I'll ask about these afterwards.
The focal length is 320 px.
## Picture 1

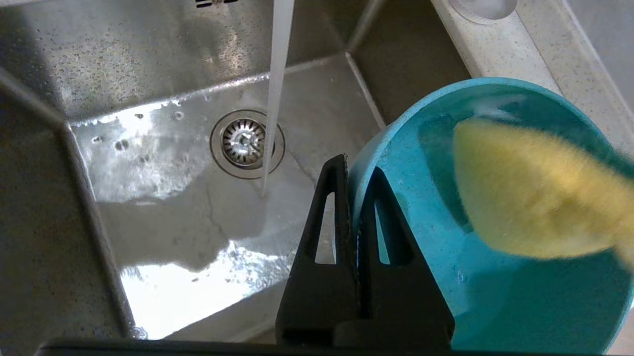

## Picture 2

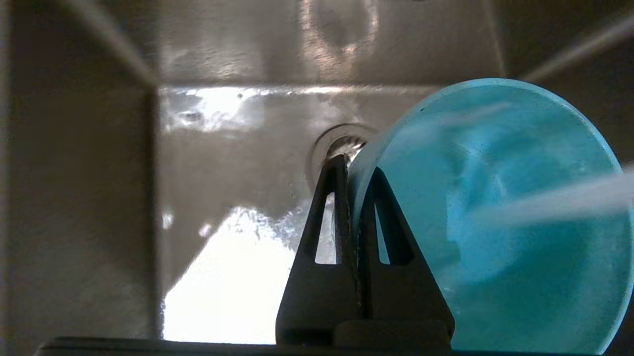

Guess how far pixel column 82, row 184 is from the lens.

25.0cm from the camera.

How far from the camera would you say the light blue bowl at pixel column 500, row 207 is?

Maybe 17.5cm.

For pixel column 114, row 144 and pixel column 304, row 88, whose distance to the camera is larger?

Pixel column 304, row 88 is further away.

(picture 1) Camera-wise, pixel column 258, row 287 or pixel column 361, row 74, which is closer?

Going with pixel column 258, row 287.

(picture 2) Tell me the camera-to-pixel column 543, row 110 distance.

The depth is 14.7cm.

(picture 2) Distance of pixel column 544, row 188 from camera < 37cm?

Yes.

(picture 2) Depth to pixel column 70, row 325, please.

22.7cm.

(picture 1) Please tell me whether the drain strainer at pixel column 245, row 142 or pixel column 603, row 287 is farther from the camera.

The drain strainer at pixel column 245, row 142.

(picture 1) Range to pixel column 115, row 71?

Close to 41.7cm.

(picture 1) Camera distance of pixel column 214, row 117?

Pixel column 214, row 117 sits about 51.5cm away.

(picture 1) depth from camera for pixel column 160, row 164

Looks like 48.1cm.

